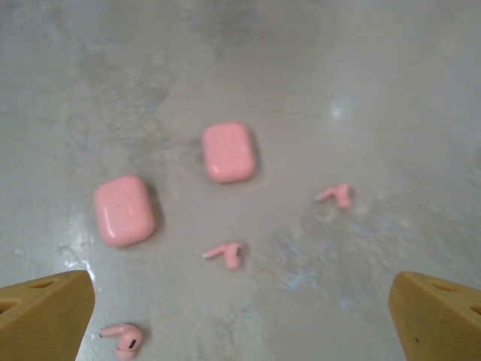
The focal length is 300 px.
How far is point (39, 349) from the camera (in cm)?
7.2
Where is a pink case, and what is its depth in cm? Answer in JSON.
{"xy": [125, 219], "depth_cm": 24.4}
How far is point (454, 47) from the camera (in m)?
0.36
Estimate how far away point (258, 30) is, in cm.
36.9
